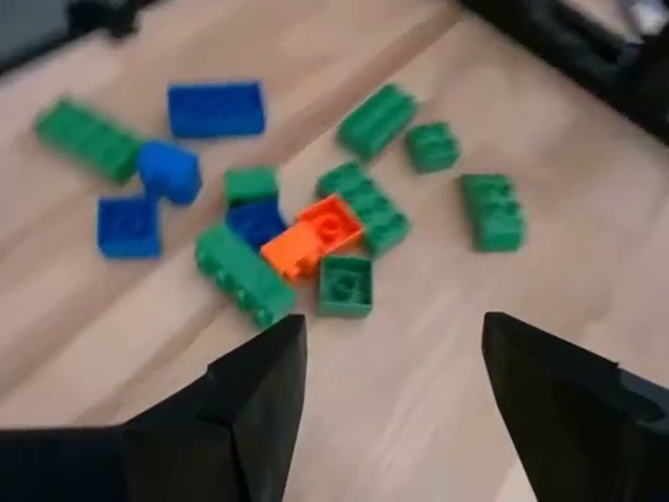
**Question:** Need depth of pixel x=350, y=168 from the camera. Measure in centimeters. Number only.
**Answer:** 30.8

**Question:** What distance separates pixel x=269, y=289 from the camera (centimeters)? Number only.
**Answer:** 25.0

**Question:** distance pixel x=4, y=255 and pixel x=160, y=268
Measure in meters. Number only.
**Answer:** 0.087

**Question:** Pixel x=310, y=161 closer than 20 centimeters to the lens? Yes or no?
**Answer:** No

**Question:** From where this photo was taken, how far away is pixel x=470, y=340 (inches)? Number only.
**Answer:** 11.2

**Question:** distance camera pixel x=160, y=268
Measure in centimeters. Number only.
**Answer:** 27.6

